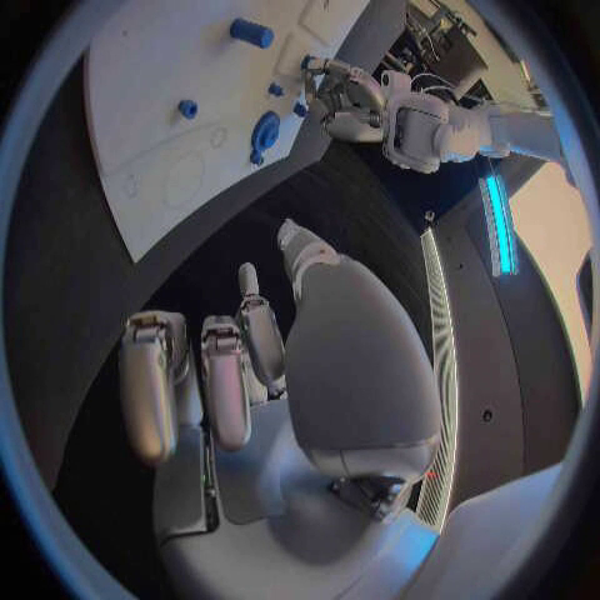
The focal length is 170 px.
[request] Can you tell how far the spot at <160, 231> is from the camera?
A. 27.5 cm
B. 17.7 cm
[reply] B
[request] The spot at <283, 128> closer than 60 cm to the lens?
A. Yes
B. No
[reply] A
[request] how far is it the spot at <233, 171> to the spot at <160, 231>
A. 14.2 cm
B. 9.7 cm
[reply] A
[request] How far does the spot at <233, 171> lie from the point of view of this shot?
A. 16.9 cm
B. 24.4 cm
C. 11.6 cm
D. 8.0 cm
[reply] B
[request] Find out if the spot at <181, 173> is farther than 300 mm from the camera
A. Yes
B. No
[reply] B
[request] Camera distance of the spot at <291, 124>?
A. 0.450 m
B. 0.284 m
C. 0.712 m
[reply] B
